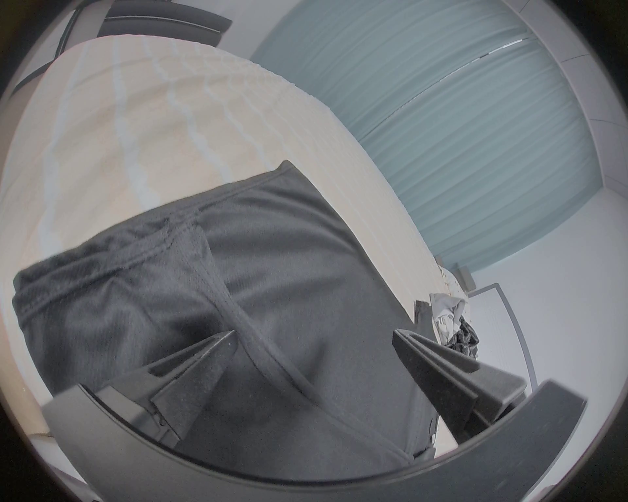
| the surface at (300, 178) behind the surface at (169, 326) (depth) | 6 in |
| the surface at (437, 168) depth from viewpoint | 44 in |
| true distance the surface at (169, 326) to the surface at (250, 120) | 12 in |
| more remote of the surface at (250, 120) and the surface at (264, 182) | The surface at (250, 120) |
